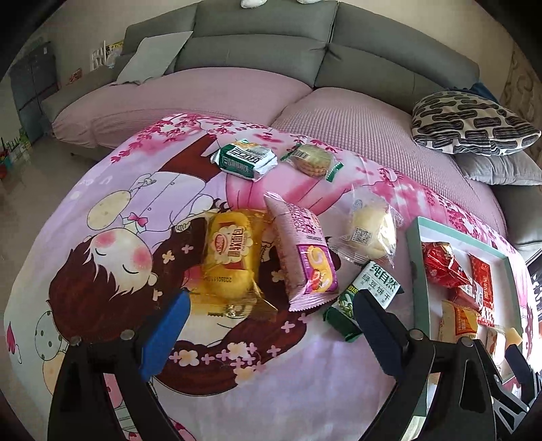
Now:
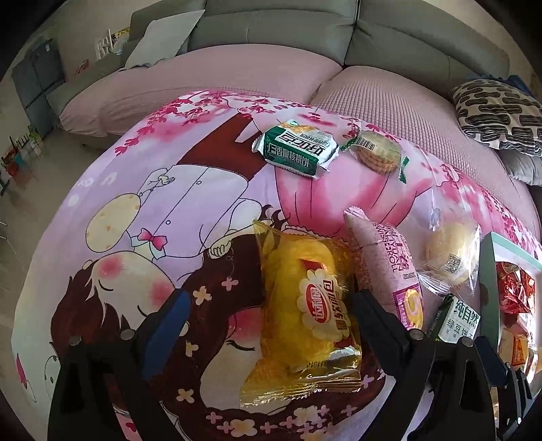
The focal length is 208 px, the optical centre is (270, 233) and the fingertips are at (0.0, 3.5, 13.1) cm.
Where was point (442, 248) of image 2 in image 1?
[352, 224]
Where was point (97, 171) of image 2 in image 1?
[96, 174]
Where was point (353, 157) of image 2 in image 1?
[290, 165]
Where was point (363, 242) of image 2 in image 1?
[276, 214]
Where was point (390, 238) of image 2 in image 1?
[297, 212]
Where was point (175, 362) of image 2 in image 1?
[144, 304]
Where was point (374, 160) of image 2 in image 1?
[306, 166]
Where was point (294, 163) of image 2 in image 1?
[239, 170]
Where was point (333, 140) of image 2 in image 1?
[271, 153]
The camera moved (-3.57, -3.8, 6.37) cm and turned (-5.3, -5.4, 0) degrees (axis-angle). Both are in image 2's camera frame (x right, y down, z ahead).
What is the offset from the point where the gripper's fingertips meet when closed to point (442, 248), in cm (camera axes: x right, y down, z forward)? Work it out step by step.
Same point in image 1: (352, 224)
Lens distortion: too large to triangulate
Depth by eye ~ 12.1 cm
Right of the camera ~ 13.5 cm
Down from the camera ~ 1.2 cm
Offset = (right, down, depth) - fingertips = (13.5, 1.2, 12.1) - (0.0, 3.5, 13.1) = (13.5, -2.3, -1.0) cm
If I closed now, would that point be between the fingertips? no
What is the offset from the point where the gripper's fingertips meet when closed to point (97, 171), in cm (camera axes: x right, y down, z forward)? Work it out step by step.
Same point in image 1: (96, 174)
Lens distortion: too large to triangulate
Depth by eye ~ 18.6 cm
Right of the camera ~ -21.7 cm
Down from the camera ~ -7.9 cm
Offset = (right, down, depth) - fingertips = (-21.7, -7.9, 18.6) - (0.0, 3.5, 13.1) = (-21.7, -11.4, 5.5) cm
If I closed now, would that point be between the fingertips? no
